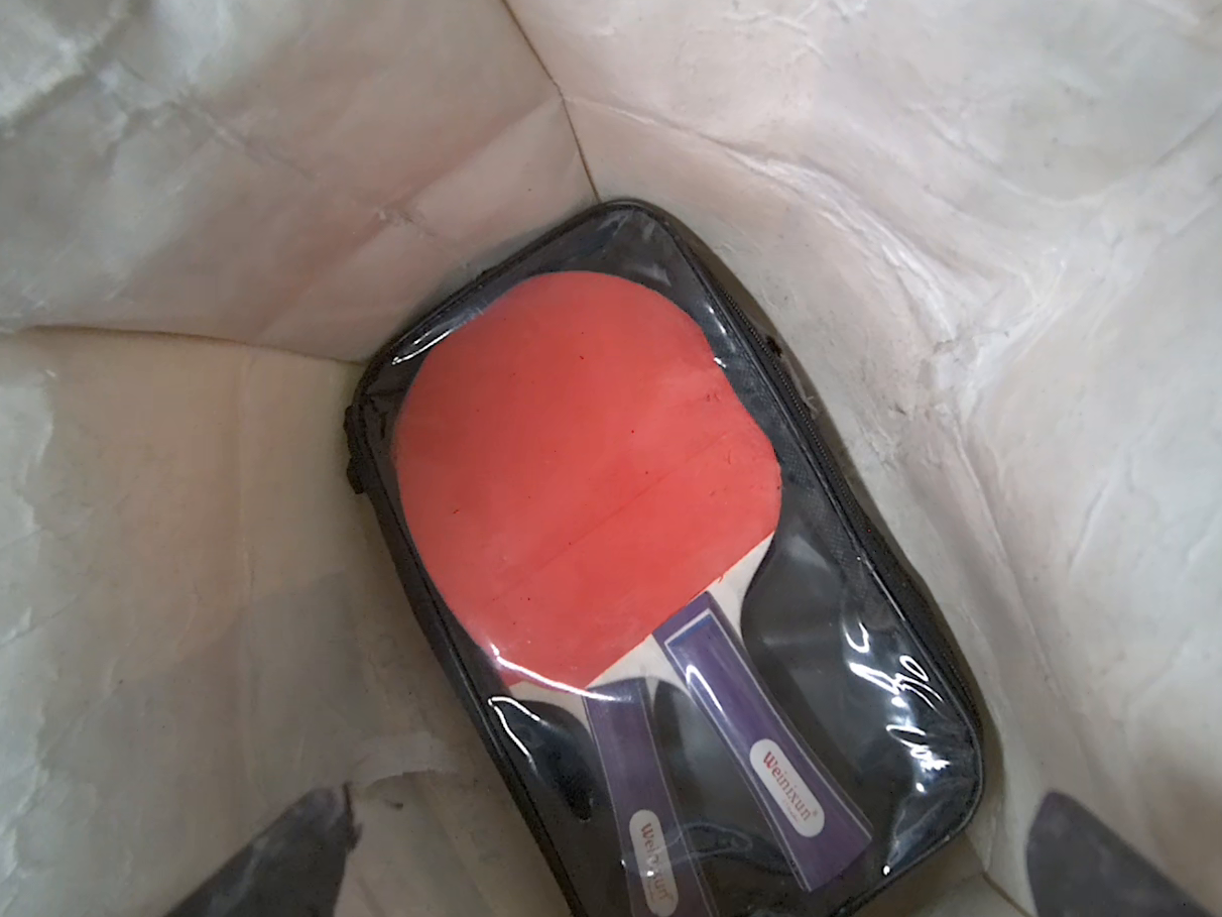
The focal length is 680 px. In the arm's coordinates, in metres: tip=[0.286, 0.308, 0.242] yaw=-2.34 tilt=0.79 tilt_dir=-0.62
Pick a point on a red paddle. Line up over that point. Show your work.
Red paddle: pixel (584, 456)
Spot straight below the gripper: (750, 725)
Gap right in the image ≈ -0.068 m
Gap up in the image ≈ 0.099 m
Image right, in the arm's axes = (cos(yaw), sin(yaw)) = (cos(-2.34), sin(-2.34)) = (-0.696, -0.718)
Image up, in the arm's axes = (-sin(yaw), cos(yaw)) = (0.718, -0.696)
Move = gap right × image right + gap up × image up = -0.068 × (-0.696, -0.718) + 0.099 × (0.718, -0.696) = (0.118, -0.020) m
New position = tip + move = (0.286, 0.308) + (0.118, -0.020) = (0.404, 0.288) m
Length of the move = √(0.118² + (-0.020)²) = 0.120 m
Already lined up (within 0.02 m)? 0.120 ≥ 0.02, so no
